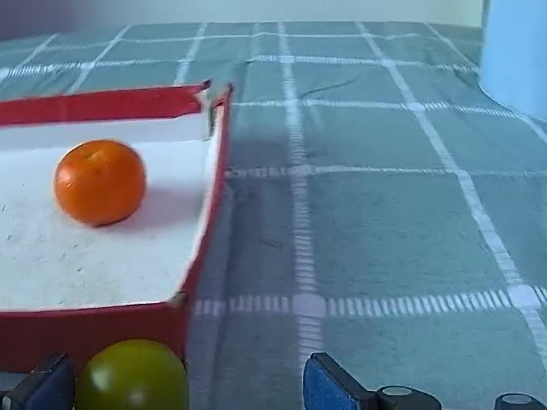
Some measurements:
How wide is the orange fruit at (x=99, y=182), for grasping purposes? Roughly is fine. Don't use digits.
Four centimetres.
For my depth test, please say which of the tomato at (x=132, y=391) and the orange fruit at (x=99, y=182) is the farther object.
The orange fruit.
